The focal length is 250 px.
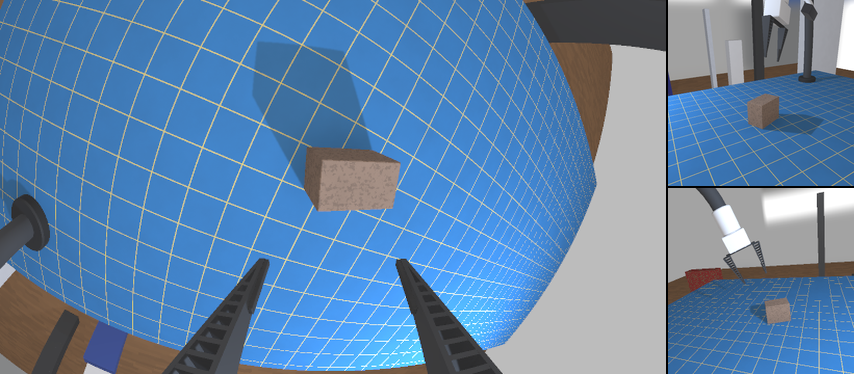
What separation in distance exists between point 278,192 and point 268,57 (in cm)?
16.0

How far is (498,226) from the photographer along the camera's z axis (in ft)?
1.555

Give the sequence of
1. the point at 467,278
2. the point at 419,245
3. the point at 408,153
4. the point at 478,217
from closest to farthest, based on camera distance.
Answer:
the point at 408,153, the point at 419,245, the point at 478,217, the point at 467,278

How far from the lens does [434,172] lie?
365 mm

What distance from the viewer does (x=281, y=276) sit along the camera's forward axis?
0.342 metres

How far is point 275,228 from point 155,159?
0.174 metres

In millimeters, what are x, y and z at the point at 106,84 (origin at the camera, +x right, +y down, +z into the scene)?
(-264, -119, 192)

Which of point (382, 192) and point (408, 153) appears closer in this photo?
point (382, 192)

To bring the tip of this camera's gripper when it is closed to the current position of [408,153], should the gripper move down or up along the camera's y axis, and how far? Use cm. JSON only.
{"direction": "up", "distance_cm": 9.0}

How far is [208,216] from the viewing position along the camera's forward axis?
0.929 ft

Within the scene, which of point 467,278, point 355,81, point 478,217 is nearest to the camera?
point 355,81

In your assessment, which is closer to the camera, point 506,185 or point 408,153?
point 408,153

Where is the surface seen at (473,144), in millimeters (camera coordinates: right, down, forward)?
(237, -72, 373)

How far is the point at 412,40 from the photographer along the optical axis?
0.941 feet

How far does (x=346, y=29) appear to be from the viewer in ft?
0.852

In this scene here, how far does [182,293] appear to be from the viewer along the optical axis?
0.303m

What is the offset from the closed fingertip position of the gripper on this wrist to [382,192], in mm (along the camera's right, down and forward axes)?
(52, -38, 120)

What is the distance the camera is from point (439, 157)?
359 mm

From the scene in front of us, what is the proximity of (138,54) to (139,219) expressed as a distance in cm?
20.2

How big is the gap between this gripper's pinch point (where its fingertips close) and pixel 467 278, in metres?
0.500

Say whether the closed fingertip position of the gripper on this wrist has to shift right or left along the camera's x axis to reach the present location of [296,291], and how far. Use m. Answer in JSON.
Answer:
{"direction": "left", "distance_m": 0.054}

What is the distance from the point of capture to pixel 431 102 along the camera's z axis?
32.5cm

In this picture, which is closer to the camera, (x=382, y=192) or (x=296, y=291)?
(x=382, y=192)

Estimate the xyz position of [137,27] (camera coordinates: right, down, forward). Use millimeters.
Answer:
(-223, -182, 183)

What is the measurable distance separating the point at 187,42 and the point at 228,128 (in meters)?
0.114

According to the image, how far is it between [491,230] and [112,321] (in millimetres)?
774

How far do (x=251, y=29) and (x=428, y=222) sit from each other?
380mm
